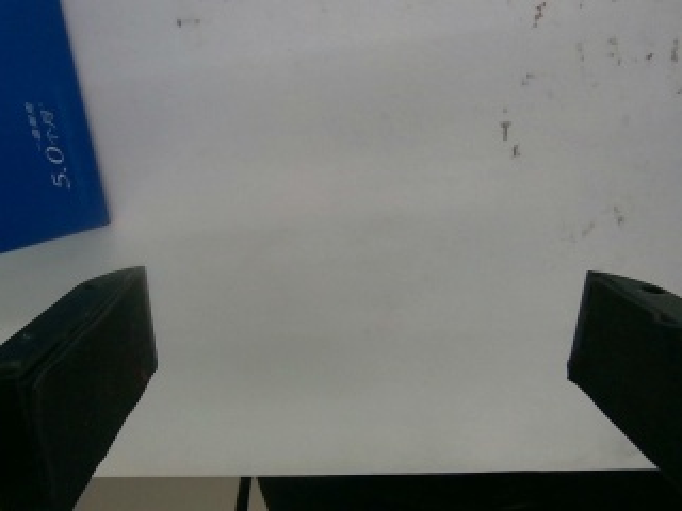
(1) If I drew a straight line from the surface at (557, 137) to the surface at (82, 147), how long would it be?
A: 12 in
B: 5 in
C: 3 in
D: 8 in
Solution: D
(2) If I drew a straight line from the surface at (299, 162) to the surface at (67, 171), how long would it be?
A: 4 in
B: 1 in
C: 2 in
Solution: A
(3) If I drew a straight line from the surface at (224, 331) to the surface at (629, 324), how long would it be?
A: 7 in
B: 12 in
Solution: A
